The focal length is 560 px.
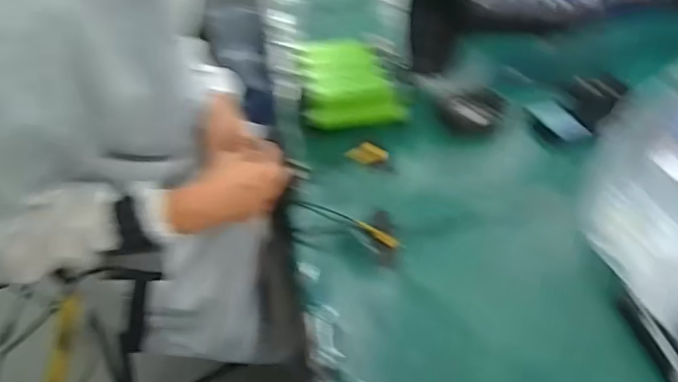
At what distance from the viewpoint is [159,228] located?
585 mm

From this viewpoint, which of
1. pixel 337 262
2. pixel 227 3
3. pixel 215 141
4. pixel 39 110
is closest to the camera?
pixel 39 110

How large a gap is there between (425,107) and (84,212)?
1.556 ft

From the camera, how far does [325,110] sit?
0.760m

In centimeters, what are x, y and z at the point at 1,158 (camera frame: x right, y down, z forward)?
(-31.1, -3.0, 51.6)

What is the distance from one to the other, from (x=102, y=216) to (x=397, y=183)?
1.153 feet

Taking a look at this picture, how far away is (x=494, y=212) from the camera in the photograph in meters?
0.677

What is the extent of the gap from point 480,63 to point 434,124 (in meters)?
0.141

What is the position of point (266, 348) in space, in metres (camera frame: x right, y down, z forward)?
(-0.108, 0.234, 0.836)

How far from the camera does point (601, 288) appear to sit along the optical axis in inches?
23.13

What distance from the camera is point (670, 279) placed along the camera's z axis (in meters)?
0.580

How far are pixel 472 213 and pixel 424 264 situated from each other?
4.05 inches

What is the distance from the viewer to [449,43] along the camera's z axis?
836 mm

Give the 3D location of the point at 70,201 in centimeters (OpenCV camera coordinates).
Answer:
(-27.1, 1.0, 56.5)

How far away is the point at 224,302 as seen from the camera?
0.827 metres

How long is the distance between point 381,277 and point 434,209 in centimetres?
12.7

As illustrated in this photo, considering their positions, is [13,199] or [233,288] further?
[233,288]

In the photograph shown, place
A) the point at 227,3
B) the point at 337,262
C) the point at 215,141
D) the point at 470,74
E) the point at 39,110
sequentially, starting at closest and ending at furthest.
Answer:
the point at 39,110 < the point at 337,262 < the point at 215,141 < the point at 470,74 < the point at 227,3

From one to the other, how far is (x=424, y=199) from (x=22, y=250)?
444mm

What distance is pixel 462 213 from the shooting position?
2.238ft

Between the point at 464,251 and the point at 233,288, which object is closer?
the point at 464,251

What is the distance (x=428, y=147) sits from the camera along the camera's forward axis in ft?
2.483

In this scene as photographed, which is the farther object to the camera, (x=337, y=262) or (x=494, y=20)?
(x=494, y=20)
